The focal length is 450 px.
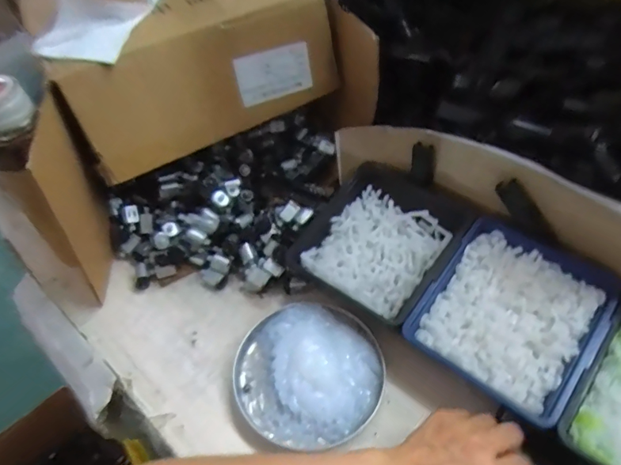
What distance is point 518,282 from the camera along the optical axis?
1.461 feet

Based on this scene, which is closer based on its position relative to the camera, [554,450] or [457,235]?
[554,450]

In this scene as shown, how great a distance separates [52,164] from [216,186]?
17.8 cm

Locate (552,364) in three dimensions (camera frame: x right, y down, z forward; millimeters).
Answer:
(215, 118, 396)

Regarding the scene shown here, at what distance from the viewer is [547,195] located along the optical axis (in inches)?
16.92

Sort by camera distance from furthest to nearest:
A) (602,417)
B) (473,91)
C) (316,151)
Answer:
(316,151) > (473,91) > (602,417)

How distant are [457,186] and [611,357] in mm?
218

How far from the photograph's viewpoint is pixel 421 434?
34.8 centimetres

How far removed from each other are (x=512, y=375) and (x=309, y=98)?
373 millimetres

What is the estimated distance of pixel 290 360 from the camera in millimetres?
443

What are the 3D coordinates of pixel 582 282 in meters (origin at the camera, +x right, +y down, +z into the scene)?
(0.262, 0.048, 0.429)

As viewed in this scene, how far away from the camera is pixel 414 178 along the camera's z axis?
52.1 centimetres

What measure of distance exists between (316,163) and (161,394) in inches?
13.02

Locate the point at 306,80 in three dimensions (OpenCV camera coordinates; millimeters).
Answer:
(-5, -180, 527)

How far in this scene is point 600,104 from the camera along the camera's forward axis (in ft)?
1.38

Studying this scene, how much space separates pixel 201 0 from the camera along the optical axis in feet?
1.58

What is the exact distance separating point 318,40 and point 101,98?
242mm

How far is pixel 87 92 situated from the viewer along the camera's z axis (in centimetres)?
41.4

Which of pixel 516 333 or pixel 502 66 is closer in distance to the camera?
pixel 516 333

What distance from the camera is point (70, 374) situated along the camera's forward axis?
462mm

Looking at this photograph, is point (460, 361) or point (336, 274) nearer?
point (460, 361)

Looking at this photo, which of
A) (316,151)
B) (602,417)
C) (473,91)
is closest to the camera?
(602,417)

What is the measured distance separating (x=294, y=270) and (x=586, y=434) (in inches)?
12.08
